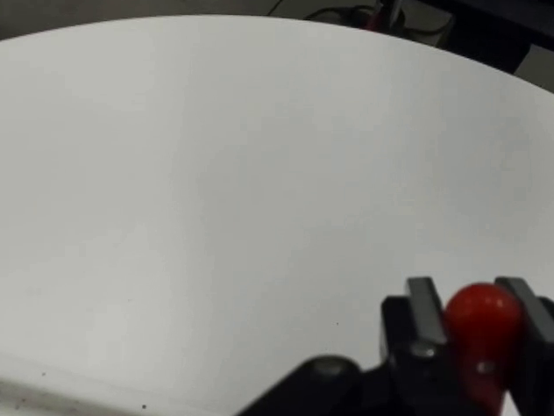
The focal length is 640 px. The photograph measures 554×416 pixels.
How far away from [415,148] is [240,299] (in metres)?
0.167

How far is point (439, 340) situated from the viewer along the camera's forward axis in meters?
0.128

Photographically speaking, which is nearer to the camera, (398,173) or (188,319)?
(188,319)

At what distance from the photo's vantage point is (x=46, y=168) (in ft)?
1.366

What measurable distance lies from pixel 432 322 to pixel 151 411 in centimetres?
22.6

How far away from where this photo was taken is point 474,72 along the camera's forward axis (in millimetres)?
493

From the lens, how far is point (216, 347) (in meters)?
0.373

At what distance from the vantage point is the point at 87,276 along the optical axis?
1.267 ft

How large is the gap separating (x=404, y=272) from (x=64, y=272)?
205 mm

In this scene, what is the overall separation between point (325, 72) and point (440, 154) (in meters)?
0.103

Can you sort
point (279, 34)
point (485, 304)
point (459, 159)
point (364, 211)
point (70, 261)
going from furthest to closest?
point (279, 34) > point (459, 159) > point (364, 211) > point (70, 261) > point (485, 304)

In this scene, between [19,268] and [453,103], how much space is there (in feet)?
1.031

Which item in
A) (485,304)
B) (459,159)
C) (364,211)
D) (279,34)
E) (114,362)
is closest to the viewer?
(485,304)

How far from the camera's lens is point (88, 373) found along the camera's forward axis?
0.361 metres

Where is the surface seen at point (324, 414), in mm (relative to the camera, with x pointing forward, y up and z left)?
(106, -35, -8)

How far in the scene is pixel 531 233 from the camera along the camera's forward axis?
0.429 metres

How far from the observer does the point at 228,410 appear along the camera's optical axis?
14.08 inches

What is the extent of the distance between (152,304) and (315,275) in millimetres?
98

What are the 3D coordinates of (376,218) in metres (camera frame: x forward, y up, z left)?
(0.422, -0.007, -0.066)

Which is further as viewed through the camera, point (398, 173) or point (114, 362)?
point (398, 173)

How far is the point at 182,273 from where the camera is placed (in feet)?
1.287

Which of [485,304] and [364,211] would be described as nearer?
[485,304]

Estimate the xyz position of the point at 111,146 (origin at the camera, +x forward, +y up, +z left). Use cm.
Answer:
(42.8, 3.9, 10.4)
